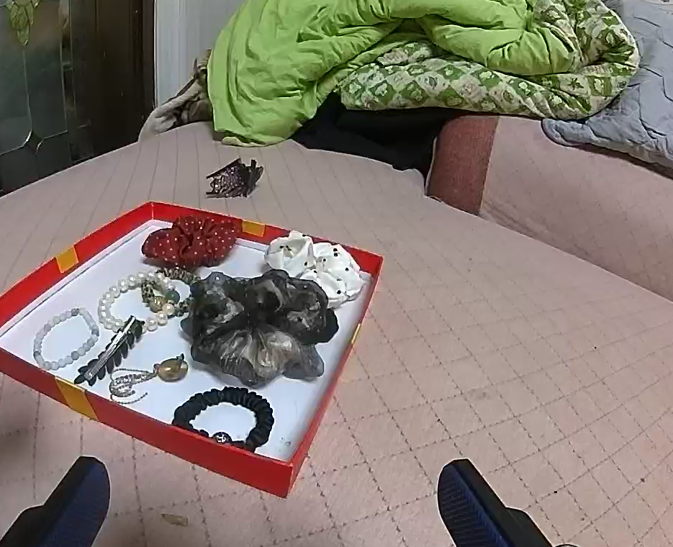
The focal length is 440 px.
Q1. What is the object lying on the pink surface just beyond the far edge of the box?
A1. It is a dark hair claw clip.

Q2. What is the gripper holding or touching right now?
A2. The gripper isn't holding anything; its jaws are open and empty.

Q3. The spot at 262,117 and the red tray at 21,314: which one is nearer to the camera? Reply in plain English.
A3. That would be the red tray at 21,314.

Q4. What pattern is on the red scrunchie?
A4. Small white dots

Q5. please estimate depth for the spot at 367,504
Reply in plain English.
A5. Somewhere near 21.8 cm.

Q6. Can you see whether the spot at 635,187 or the spot at 432,478 is farther from the camera? Reply in plain English.
A6. It would be the spot at 635,187.

Q7. Tell me by how much the spot at 482,391 is farther from the camera than the spot at 333,427. Reply in plain English.
A7. Just about 5.7 cm.

